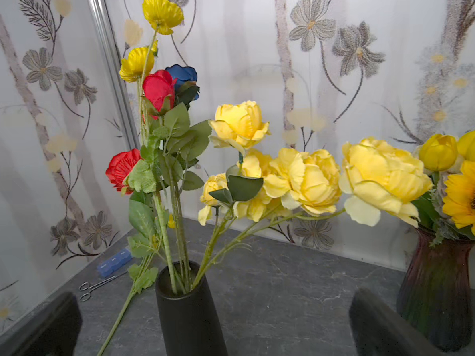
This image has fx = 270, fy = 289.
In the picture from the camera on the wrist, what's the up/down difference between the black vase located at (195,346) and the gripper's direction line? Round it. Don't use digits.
Thirty centimetres down
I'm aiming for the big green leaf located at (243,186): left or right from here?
Right
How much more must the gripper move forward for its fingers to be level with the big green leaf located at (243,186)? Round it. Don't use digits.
Fifteen centimetres
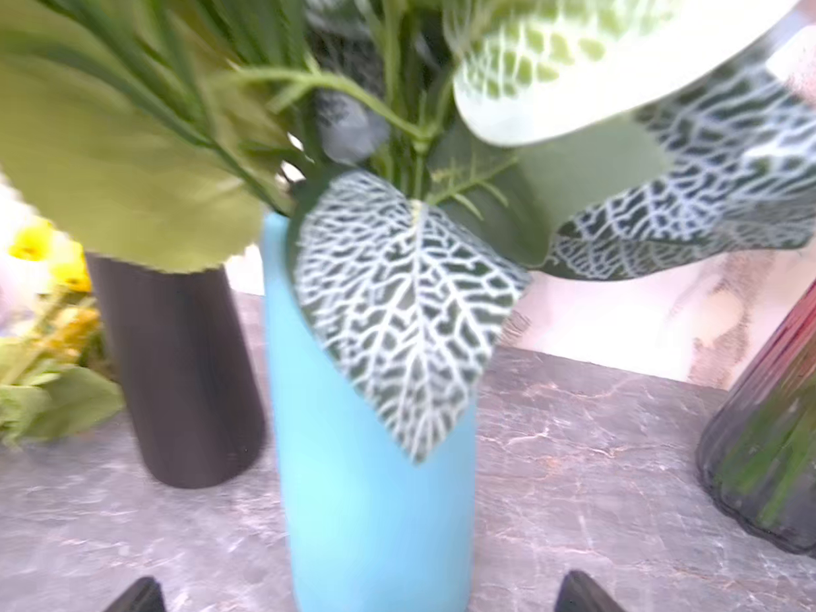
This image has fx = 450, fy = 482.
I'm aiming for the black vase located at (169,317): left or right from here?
Left
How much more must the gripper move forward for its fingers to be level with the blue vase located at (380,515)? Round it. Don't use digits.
Seven centimetres
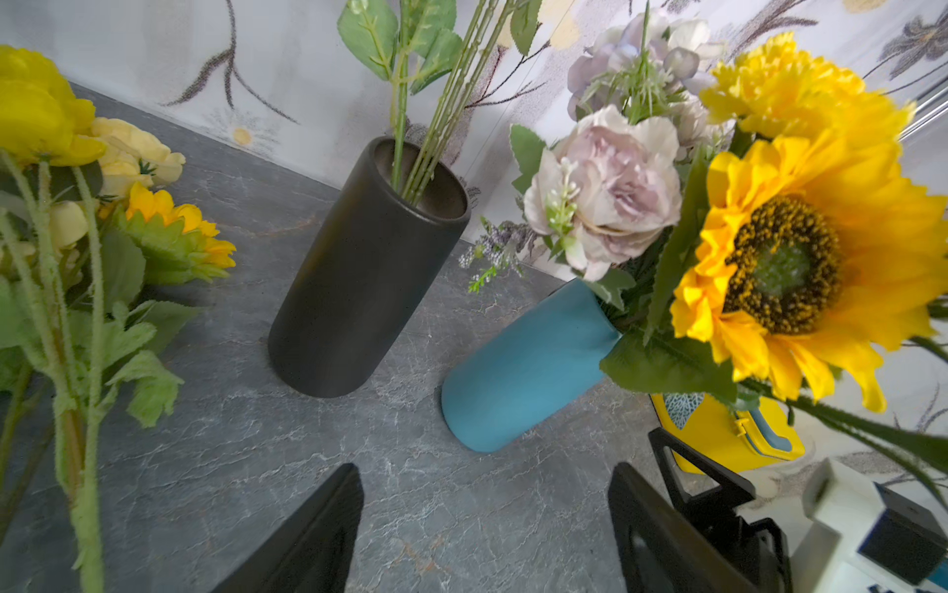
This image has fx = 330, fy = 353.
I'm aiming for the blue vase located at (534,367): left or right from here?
Right
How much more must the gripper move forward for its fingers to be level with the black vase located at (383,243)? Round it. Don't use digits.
Twelve centimetres
